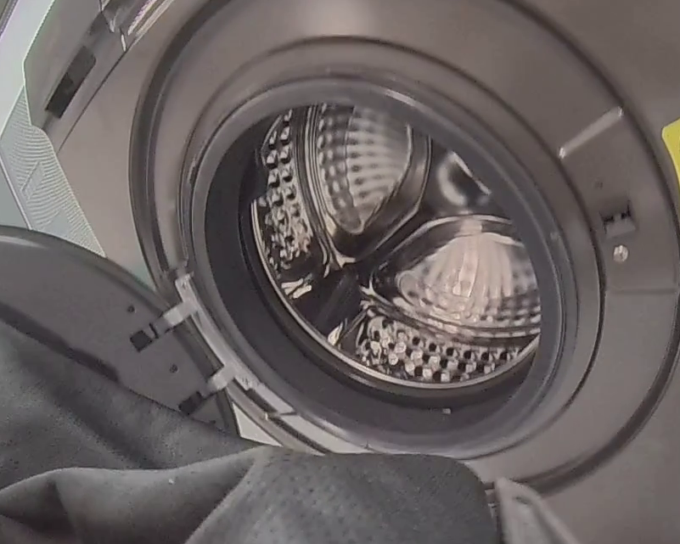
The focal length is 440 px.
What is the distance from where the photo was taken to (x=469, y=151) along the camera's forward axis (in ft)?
0.752

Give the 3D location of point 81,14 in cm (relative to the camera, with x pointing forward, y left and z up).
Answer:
(33.4, 23.5, 21.2)

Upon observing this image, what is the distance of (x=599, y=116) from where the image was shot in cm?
18.5

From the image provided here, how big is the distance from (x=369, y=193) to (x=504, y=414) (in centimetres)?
40.5

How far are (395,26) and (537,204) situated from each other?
128 millimetres

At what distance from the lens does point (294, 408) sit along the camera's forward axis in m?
0.436

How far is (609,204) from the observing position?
7.98 inches

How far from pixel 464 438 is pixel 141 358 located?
0.296 m

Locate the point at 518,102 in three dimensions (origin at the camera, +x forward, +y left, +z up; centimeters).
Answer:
(20.8, -9.0, 9.0)

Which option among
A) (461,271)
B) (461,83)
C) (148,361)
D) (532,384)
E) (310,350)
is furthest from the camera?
(461,271)

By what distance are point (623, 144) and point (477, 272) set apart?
413 mm

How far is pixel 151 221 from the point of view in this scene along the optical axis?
42.4 centimetres

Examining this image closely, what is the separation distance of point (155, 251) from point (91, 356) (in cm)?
11.7

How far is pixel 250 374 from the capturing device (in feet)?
1.493

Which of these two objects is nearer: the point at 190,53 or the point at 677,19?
the point at 677,19

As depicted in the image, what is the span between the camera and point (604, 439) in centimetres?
26.9

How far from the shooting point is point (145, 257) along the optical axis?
0.449m

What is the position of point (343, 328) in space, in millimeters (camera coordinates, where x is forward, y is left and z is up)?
(635, -4, -79)

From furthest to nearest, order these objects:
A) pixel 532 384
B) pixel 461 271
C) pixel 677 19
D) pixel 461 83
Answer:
pixel 461 271, pixel 532 384, pixel 461 83, pixel 677 19

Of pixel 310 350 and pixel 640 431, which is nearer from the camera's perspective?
pixel 640 431

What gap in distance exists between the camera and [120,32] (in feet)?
1.059

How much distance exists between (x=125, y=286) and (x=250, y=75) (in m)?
0.232

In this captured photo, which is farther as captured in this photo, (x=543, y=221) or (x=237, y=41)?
(x=237, y=41)
